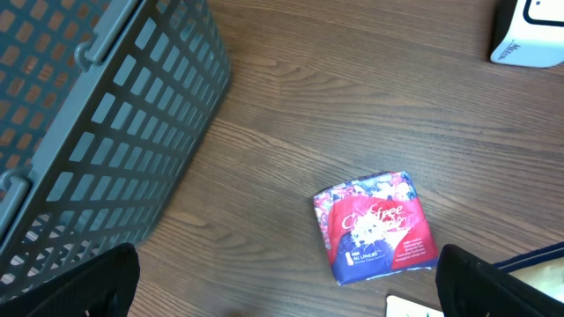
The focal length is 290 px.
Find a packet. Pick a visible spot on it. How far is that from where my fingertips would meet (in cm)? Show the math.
Where the fingertips would meet: pixel (280, 260), depth ~ 9.5 cm
Packet: pixel (368, 212), depth ~ 35.7 cm
Forward = object depth - fingertip depth = 35.7 - 9.5 = 26.2 cm
Right of the fingertips ~ 10.8 cm
Down from the fingertips ~ 3.3 cm
Straight-line distance = sqrt(forward**2 + right**2 + down**2) = sqrt(26.2**2 + 10.8**2 + 3.3**2) = 28.5 cm
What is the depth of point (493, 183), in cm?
39.4
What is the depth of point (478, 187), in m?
0.397
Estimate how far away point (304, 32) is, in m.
0.475
